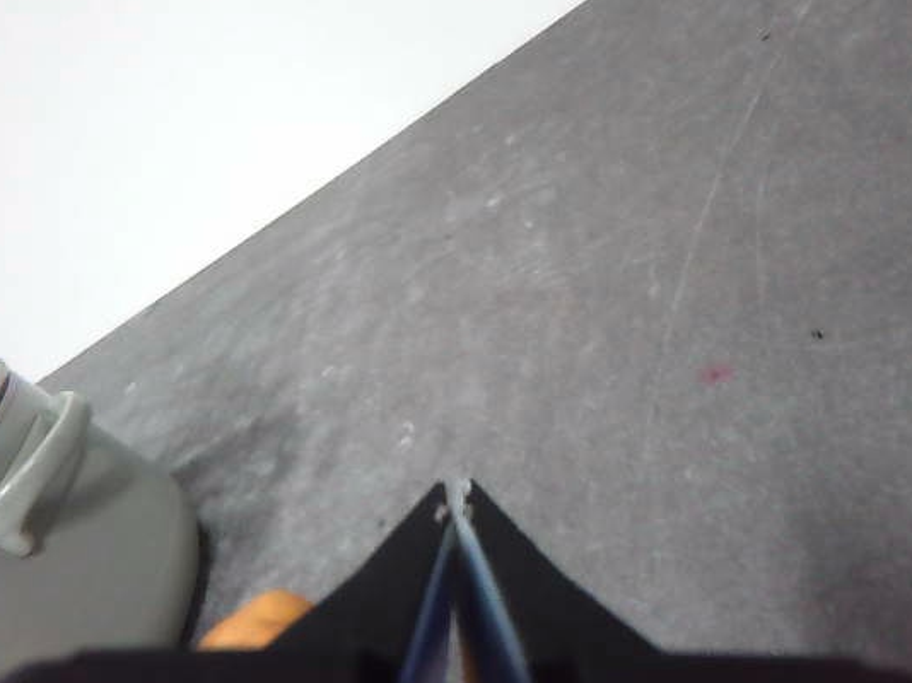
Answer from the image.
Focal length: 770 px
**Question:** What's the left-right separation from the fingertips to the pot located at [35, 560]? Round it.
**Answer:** 7 inches left.

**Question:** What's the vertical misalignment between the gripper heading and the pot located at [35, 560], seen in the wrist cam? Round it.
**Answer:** Offset is 5 inches down.

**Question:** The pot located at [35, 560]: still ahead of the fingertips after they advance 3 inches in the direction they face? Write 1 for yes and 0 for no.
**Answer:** 1

